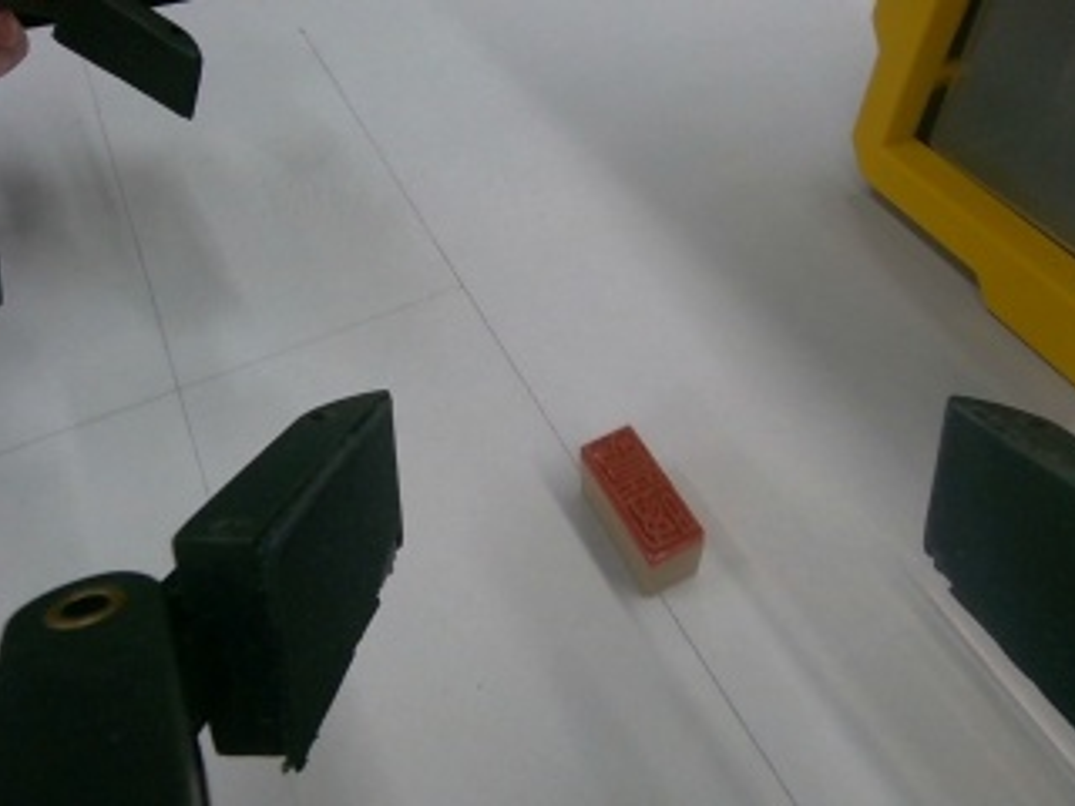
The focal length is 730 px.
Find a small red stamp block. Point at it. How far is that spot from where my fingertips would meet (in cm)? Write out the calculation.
Where the fingertips would meet: pixel (654, 444), depth ≈ 11.2 cm
Small red stamp block: pixel (629, 491), depth ≈ 17.4 cm
Ahead = object depth - fingertip depth = 17.4 - 11.2 = 6.2 cm
Right of the fingertips ≈ -0.1 cm
Down from the fingertips ≈ 1.5 cm
Straight-line distance = sqrt(ahead^2 + right^2 + down^2) = sqrt(6.2^2 + (-0.1)^2 + 1.5^2) = 6.4 cm
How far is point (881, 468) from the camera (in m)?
0.206
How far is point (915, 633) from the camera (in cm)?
17.9
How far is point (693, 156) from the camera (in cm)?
29.2
